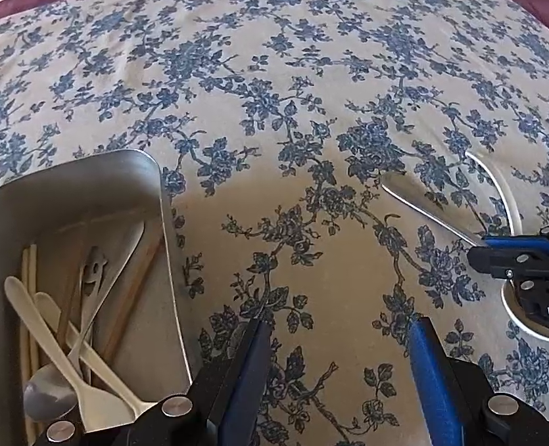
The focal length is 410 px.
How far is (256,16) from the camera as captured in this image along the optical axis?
443mm

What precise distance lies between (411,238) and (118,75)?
31.6 centimetres

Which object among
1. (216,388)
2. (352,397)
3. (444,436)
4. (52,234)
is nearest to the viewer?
(444,436)

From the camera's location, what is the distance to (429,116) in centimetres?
33.0

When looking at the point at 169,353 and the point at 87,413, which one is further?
the point at 169,353

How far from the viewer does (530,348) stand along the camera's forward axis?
0.203 m

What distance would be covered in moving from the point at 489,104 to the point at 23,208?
409mm

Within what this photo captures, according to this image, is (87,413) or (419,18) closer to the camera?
(87,413)

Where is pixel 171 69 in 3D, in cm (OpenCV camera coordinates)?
(-10.6, -14.9, 37.2)

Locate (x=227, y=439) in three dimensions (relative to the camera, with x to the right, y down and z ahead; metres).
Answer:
(-0.011, 0.045, 0.076)

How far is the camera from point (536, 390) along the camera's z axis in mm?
186

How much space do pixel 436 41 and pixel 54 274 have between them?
455 millimetres

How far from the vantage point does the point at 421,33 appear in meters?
0.429

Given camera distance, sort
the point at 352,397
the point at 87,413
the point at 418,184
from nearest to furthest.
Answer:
the point at 87,413 → the point at 352,397 → the point at 418,184

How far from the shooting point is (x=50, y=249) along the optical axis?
0.247 m

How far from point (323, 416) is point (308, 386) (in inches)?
0.71

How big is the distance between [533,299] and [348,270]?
0.112 m

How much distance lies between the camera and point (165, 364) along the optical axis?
8.09 inches

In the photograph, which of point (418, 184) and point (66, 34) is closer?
point (418, 184)

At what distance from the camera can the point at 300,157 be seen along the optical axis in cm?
29.6

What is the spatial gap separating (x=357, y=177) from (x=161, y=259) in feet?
0.481

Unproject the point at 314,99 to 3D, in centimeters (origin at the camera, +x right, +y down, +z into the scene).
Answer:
(3.3, -10.7, 33.9)

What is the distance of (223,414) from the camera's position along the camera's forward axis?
8.1 cm
